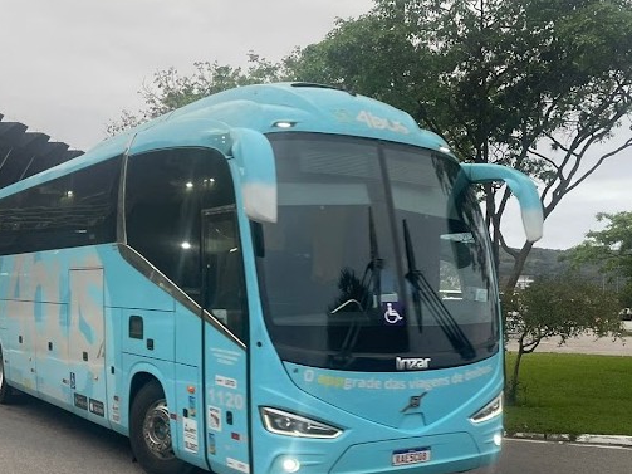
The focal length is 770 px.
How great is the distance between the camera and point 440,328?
6.27 meters

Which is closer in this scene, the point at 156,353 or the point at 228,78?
the point at 156,353

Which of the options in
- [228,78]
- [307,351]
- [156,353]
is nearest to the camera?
[307,351]

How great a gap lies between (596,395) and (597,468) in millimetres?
6052

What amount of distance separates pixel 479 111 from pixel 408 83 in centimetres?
153

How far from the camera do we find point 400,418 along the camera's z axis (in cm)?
595

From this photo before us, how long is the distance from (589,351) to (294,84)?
25.0 metres

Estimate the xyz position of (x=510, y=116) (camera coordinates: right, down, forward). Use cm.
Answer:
(344, -213, 1381)

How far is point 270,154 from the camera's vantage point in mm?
5413

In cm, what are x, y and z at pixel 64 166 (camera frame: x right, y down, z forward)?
(-331, -93, 1015)

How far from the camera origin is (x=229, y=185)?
6.28 metres

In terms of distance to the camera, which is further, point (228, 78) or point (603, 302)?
point (228, 78)

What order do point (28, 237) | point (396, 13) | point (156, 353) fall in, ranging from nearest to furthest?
point (156, 353), point (28, 237), point (396, 13)

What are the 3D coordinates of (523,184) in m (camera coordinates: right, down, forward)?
(1.89, -0.48, 7.11)

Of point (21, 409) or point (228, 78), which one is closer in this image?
point (21, 409)

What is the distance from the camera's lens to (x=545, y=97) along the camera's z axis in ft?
45.2

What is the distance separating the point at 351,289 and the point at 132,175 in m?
3.19

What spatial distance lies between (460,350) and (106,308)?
4.00 metres

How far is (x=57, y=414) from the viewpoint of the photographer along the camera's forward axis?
1143cm

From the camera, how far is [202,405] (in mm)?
6430

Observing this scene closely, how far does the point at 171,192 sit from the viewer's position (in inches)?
284

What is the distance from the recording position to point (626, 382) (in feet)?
55.3

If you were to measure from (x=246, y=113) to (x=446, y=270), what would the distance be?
216cm
